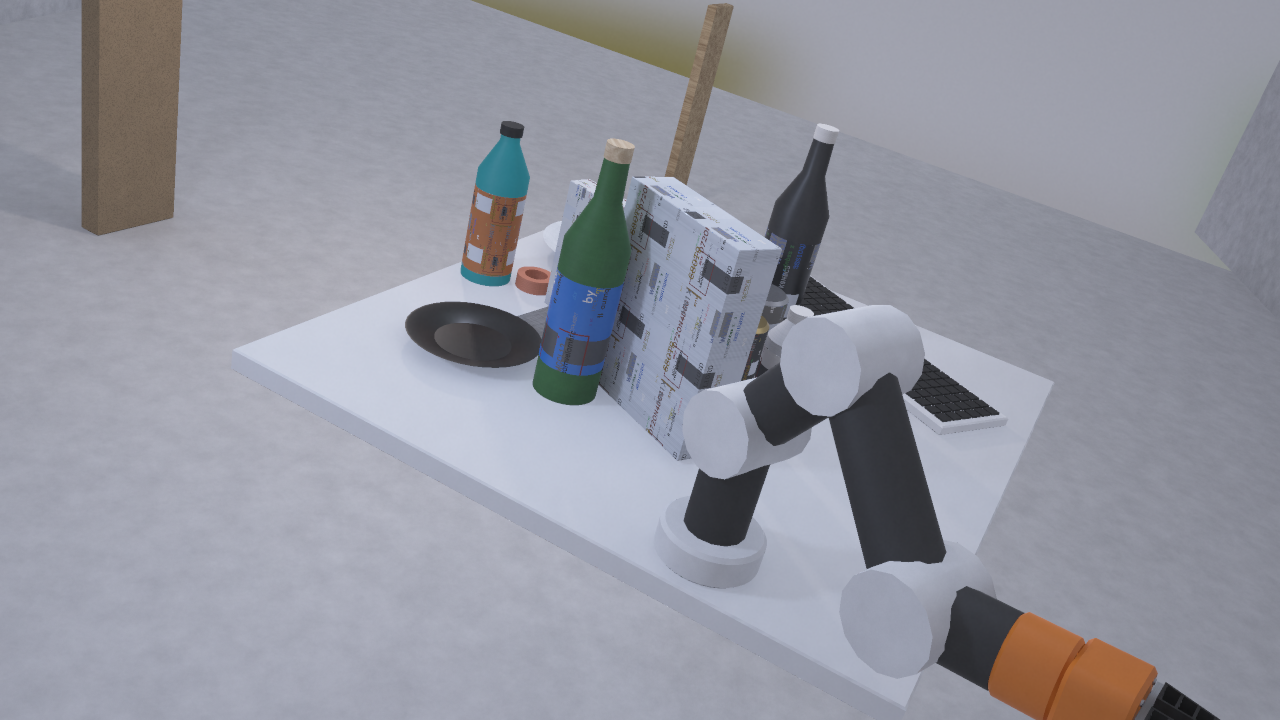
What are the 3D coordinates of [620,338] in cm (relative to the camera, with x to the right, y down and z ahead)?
(-2.2, -2.5, 125.4)

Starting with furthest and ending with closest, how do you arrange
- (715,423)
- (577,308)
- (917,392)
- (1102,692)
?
1. (917,392)
2. (577,308)
3. (715,423)
4. (1102,692)

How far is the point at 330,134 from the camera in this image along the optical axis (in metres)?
3.930

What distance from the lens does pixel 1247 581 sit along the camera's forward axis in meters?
2.633

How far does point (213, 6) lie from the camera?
5.127 metres

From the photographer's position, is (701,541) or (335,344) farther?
(335,344)

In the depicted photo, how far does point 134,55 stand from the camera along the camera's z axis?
8.846ft

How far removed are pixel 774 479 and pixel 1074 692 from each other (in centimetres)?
51.6

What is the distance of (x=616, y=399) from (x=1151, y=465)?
2.349 metres

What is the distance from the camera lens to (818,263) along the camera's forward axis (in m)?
3.929

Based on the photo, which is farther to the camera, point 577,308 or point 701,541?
point 577,308

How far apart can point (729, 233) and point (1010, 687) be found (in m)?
0.535

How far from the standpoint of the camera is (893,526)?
81.2 centimetres

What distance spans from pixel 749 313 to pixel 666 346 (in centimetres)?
10.6

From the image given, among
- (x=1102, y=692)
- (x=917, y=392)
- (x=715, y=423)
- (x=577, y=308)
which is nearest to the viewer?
(x=1102, y=692)

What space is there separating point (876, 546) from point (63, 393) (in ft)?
6.301

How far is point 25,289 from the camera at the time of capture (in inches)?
98.80

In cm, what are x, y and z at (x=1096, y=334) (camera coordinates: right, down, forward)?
(165.4, -9.2, 395.1)

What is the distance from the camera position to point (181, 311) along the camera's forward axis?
8.483 feet

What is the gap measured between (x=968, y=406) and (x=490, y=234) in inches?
26.65

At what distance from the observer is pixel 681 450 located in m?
1.184

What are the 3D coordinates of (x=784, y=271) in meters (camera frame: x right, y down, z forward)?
(0.196, -0.120, 1.478)
